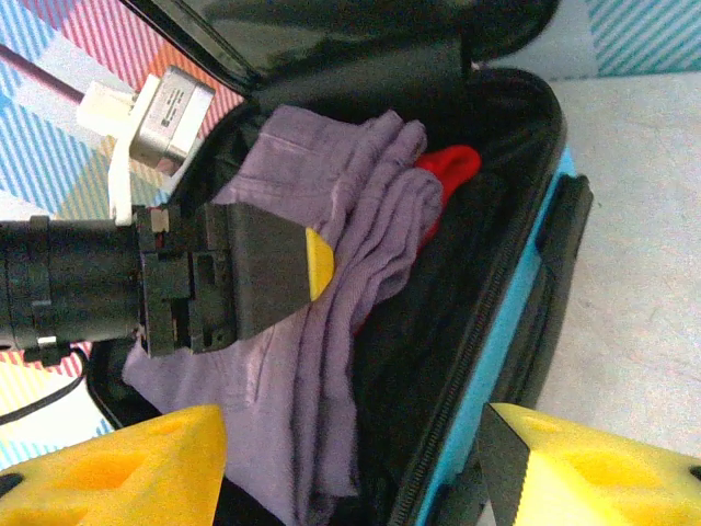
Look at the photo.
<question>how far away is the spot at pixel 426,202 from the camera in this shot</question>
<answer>25.8 cm</answer>
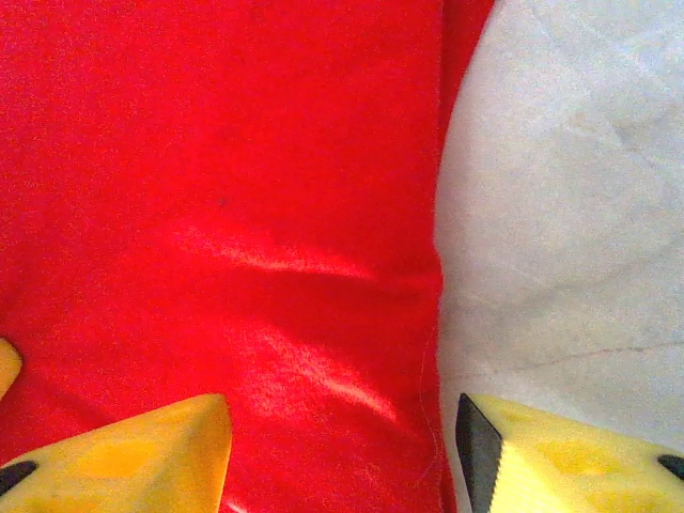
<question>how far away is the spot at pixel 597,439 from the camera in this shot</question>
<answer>6.9 cm</answer>
